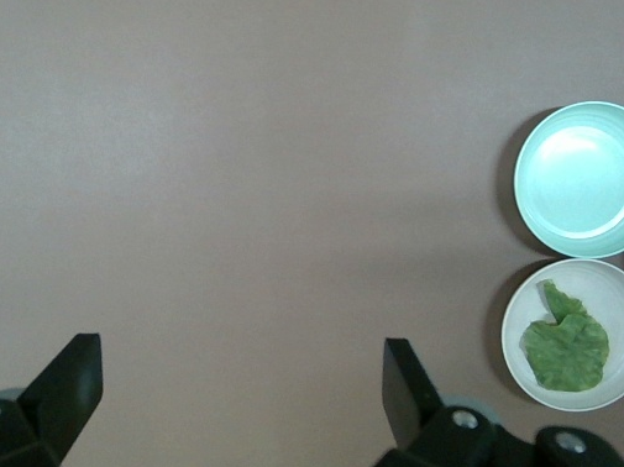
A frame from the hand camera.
Would you mind estimating how wide the lettuce is, in cm? Answer in JSON.
Answer: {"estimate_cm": 10.0}
Distance of the lettuce at (x=566, y=342) relative to the mint-green plate at (x=591, y=179), in cm? Answer in JSON.
Answer: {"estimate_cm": 21.1}
Say the depth of the lettuce. Report lengths in cm. Answer in JSON.
Answer: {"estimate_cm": 60.4}
